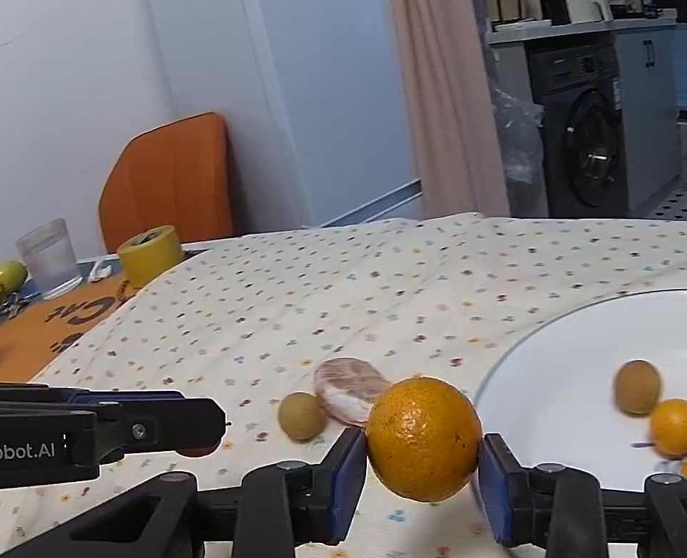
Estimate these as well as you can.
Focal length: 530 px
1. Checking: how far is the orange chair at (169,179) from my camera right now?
1256 mm
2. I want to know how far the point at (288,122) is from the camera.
1048 mm
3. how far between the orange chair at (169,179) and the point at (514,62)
1021 mm
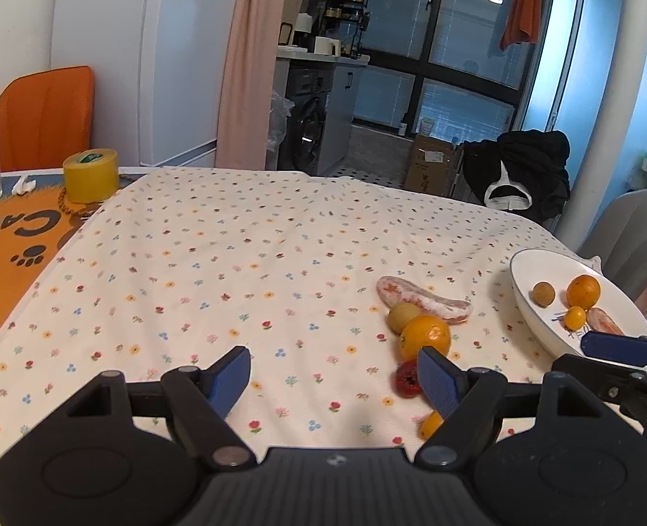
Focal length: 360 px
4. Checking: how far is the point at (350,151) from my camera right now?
2796 mm
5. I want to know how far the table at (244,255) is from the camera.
329 mm
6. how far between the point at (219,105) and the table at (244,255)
953 mm
